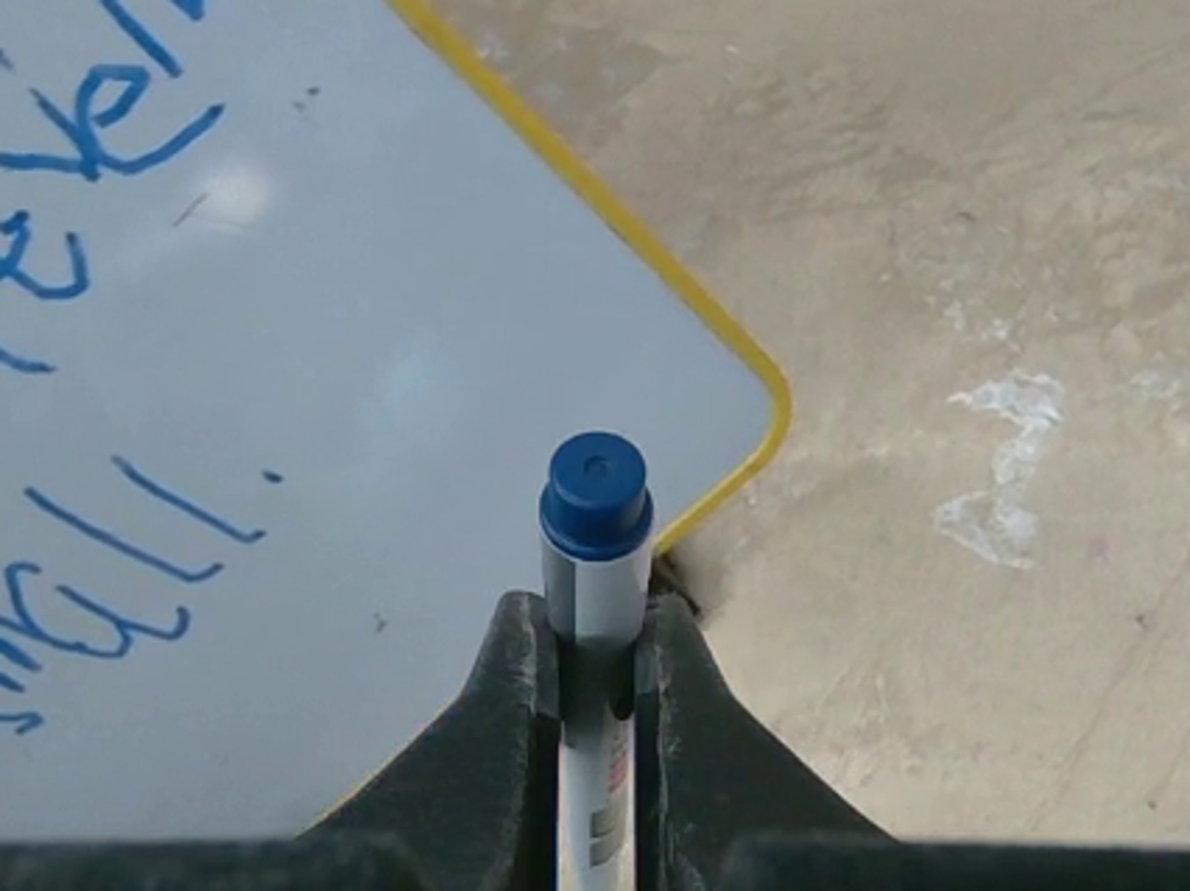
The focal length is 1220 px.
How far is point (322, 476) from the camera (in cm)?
32.7
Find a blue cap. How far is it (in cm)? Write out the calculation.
Pixel: (596, 495)
Endpoints: (596, 434), (596, 560)
Size in the image = 560 - 434 = 126 px
Actual size: about 1.2 cm
Depth = focal length * actual size / size in the image = 1220 * 1.2 / 126 = 11.6 cm
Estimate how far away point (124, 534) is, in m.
0.321
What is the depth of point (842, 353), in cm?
38.8
